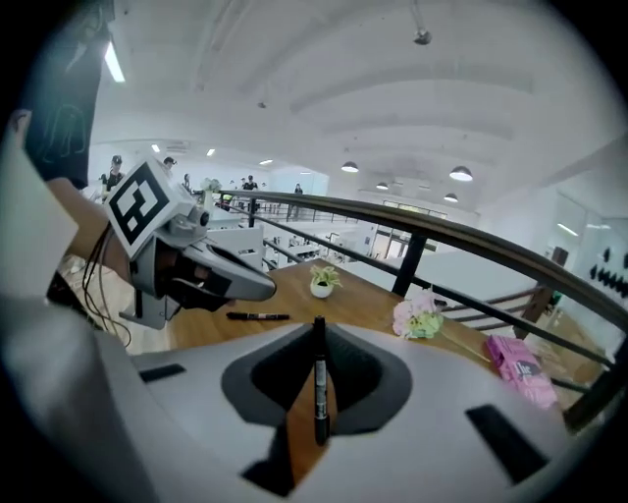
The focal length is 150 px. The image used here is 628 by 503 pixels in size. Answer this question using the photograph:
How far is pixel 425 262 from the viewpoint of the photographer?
1532 millimetres

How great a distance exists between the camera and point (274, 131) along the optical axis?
10.860 ft

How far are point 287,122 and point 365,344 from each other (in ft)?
16.060

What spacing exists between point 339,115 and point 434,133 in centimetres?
246.7

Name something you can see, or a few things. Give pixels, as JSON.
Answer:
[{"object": "black marker", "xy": [320, 383]}]

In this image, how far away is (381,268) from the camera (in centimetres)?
58.2

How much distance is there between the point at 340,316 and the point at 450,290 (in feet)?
1.396

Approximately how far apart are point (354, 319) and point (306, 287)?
0.587 ft

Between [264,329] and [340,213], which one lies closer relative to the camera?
[264,329]

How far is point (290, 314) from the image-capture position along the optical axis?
1.084 feet

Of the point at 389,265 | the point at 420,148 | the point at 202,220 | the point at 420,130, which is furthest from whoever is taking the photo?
the point at 420,148

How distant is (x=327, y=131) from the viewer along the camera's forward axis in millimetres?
3837

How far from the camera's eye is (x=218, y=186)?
1435 millimetres

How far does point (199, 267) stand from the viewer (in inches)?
4.38

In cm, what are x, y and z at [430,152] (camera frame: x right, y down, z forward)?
(304.0, -269.9, 306.1)

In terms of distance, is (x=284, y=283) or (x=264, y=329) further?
(x=284, y=283)

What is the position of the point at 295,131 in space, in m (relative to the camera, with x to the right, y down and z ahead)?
(-0.704, -3.496, 3.606)

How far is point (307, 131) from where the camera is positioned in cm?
377.4
